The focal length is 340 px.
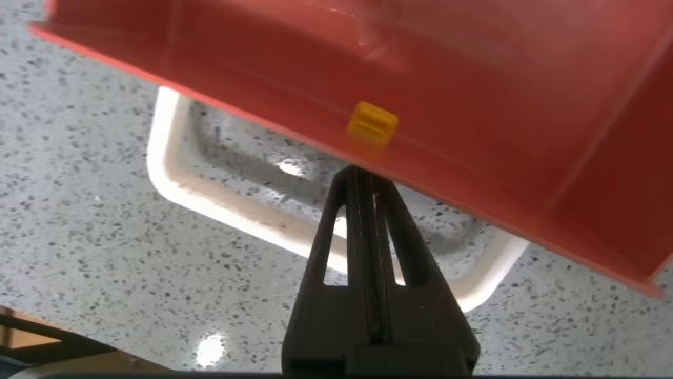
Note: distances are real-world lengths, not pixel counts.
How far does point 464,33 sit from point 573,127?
0.064m

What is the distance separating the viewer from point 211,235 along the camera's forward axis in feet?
0.611

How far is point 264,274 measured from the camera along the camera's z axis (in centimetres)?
19.1

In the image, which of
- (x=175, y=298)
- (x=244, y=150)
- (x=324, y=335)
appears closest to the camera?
(x=324, y=335)

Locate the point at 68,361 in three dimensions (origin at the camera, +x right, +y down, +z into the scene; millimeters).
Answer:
(-222, 141, 283)

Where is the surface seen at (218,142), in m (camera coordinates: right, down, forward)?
(-0.057, -0.025, 0.169)

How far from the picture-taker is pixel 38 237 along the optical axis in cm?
19.5

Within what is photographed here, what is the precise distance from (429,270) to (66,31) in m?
0.130

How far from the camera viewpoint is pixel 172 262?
0.636 ft

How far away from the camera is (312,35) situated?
0.482 ft

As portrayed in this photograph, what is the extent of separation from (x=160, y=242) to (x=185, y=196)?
1.69 inches

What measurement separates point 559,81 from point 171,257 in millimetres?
213

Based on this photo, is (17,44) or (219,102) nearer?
(219,102)

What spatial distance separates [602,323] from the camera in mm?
183

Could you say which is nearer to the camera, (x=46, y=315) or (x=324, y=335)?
(x=324, y=335)

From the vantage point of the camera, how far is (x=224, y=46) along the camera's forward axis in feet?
0.492

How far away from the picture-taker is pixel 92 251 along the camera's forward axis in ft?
0.641
